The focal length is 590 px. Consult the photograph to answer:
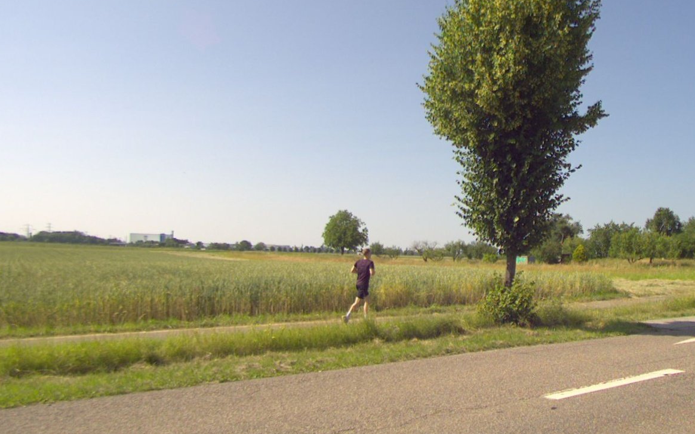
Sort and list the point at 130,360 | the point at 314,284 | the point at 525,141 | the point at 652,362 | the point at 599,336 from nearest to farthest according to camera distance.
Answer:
the point at 652,362, the point at 130,360, the point at 599,336, the point at 525,141, the point at 314,284

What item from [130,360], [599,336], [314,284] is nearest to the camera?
[130,360]

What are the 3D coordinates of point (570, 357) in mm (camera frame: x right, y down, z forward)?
(3675, 2217, 9276)

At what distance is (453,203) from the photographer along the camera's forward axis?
1512 centimetres

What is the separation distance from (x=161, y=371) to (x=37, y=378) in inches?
63.5

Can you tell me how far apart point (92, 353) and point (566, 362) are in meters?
7.32

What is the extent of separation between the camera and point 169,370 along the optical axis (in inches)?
351

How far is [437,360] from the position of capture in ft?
30.2

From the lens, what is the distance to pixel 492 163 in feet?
45.1

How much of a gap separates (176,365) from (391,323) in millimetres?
4868

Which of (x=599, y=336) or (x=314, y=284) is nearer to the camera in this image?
(x=599, y=336)

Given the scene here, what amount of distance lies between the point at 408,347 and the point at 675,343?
5.37 meters

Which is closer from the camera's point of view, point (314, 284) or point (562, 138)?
point (562, 138)

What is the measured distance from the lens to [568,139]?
47.1ft

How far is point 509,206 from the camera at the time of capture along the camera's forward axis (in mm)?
13753

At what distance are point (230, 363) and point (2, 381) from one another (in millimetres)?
2947

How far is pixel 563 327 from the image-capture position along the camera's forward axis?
13576 millimetres

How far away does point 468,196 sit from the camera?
1467cm

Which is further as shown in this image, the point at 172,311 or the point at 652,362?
the point at 172,311

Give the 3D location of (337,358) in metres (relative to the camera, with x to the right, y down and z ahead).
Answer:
(-0.14, 2.18, 9.47)

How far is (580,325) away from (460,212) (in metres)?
4.20

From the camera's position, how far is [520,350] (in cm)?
1027

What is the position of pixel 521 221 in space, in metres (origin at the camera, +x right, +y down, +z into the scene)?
(4.27, 0.10, 14.11)
